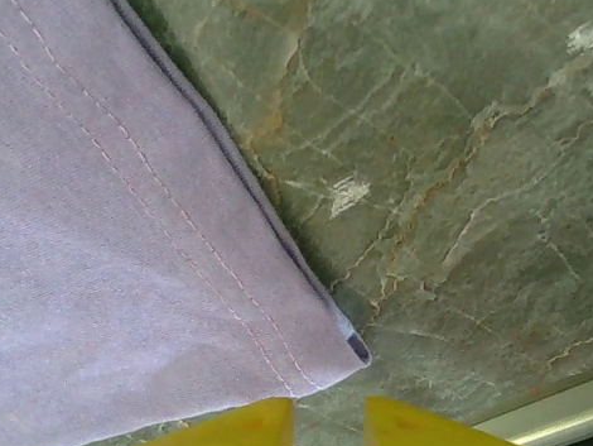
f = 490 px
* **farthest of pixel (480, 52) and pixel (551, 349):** Pixel (551, 349).
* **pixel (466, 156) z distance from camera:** 0.090 m.
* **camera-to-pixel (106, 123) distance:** 0.095 m.
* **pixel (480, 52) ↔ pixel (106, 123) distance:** 0.068 m.
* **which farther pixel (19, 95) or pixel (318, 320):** Pixel (318, 320).
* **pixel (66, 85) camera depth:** 0.092 m.
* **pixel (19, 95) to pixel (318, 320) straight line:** 0.076 m.
